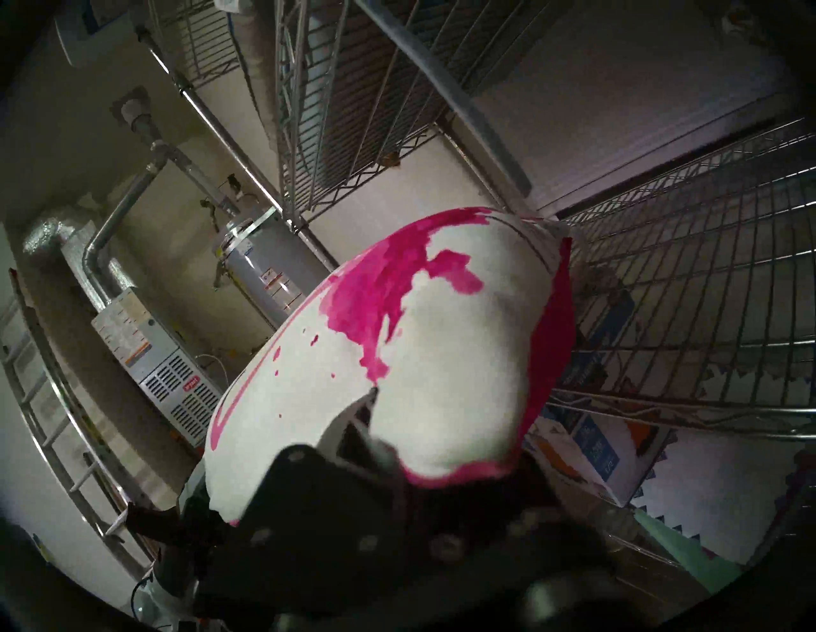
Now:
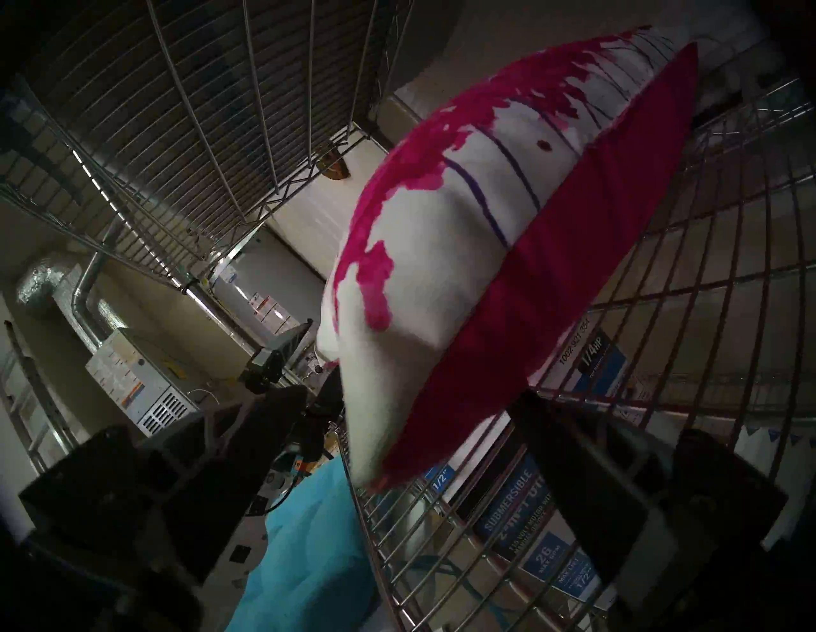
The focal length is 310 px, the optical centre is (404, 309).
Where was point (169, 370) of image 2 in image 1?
[177, 333]
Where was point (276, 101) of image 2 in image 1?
[413, 94]
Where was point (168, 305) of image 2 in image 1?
[174, 271]
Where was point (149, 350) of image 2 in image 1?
[159, 312]
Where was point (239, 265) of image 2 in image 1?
[256, 239]
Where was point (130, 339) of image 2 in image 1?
[142, 299]
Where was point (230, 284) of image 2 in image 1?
[245, 257]
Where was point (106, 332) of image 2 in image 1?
[115, 290]
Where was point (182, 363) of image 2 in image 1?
[186, 329]
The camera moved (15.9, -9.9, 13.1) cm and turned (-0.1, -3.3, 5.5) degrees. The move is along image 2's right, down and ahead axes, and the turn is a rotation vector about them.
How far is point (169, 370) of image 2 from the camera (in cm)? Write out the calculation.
In image 1: (177, 333)
Lens distortion: too large to triangulate
Depth by eye ≈ 180.9 cm
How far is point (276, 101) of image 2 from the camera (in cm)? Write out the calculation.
In image 1: (413, 94)
Lens distortion: too large to triangulate
Depth by eye ≈ 33.4 cm
